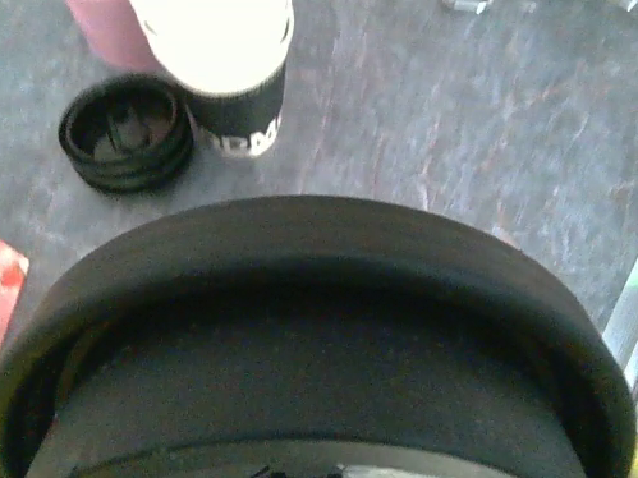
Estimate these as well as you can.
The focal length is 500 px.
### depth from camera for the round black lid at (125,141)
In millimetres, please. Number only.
363

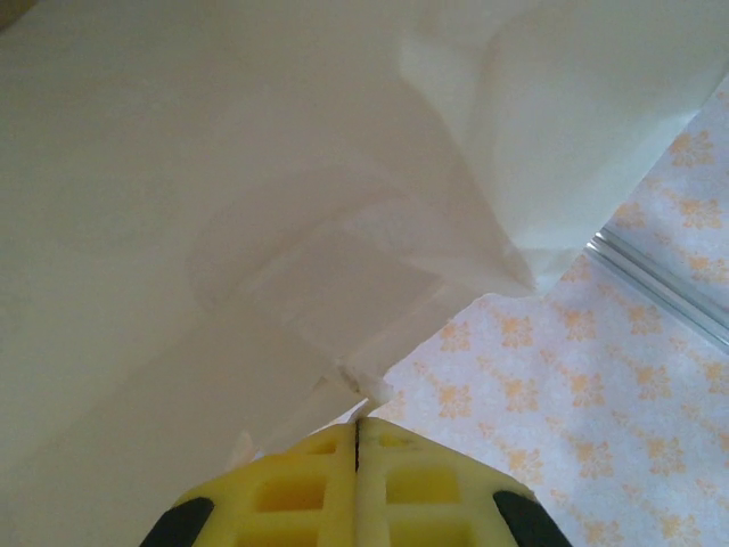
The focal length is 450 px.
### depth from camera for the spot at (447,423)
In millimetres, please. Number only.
631

